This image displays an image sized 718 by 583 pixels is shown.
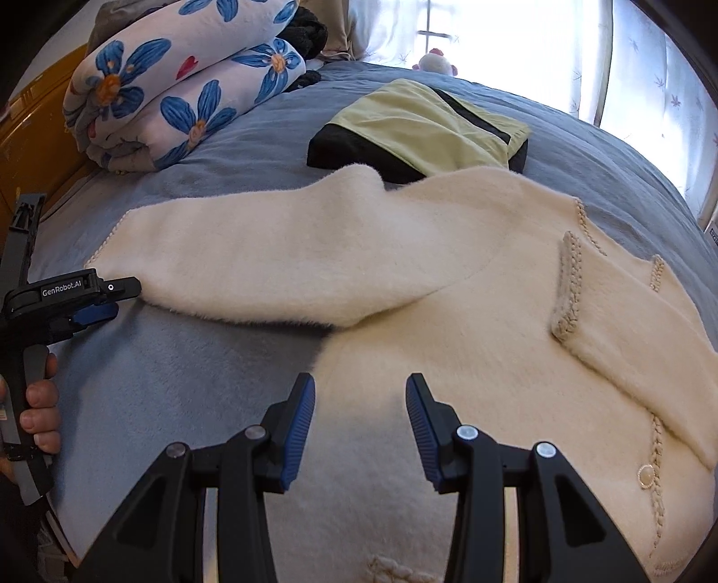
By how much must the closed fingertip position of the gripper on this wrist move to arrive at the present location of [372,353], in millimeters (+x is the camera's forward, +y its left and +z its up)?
(34, -7, 10)

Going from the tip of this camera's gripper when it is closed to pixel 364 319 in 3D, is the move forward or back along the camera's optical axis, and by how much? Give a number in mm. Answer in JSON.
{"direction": "forward", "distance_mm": 47}

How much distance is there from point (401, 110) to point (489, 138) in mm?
135

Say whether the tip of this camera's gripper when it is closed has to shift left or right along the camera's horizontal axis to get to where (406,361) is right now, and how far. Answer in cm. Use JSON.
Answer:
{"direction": "right", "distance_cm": 2.7}

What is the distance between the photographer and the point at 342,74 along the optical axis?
2.294 feet

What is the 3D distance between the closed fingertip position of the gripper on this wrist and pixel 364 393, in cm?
2.3

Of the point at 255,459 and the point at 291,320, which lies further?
the point at 291,320

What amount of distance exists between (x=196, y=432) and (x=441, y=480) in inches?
5.88

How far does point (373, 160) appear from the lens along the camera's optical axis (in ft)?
0.938

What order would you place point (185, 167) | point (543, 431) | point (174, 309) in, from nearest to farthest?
point (543, 431) → point (174, 309) → point (185, 167)

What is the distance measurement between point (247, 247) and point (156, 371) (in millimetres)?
127

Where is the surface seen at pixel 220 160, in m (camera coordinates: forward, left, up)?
(0.360, 0.228, 0.241)

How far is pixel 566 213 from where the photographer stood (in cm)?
24.5

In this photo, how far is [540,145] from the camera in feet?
1.197

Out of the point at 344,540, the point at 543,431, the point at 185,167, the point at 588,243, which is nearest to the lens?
the point at 344,540

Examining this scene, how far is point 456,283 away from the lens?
188 millimetres

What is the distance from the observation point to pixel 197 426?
141mm

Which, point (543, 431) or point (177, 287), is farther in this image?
point (177, 287)

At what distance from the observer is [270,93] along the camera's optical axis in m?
0.536

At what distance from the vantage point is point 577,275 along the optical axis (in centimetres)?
18.6

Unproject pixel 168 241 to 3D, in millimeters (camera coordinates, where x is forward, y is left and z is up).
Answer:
(232, 200, 70)

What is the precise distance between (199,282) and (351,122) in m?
0.283

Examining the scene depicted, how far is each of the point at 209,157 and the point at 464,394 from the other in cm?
50.9

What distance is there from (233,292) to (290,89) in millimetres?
766

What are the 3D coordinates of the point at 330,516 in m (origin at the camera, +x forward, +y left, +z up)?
(0.110, 0.015, -0.105)

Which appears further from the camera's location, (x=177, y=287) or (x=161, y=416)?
(x=177, y=287)

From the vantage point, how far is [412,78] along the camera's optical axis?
2.065 feet
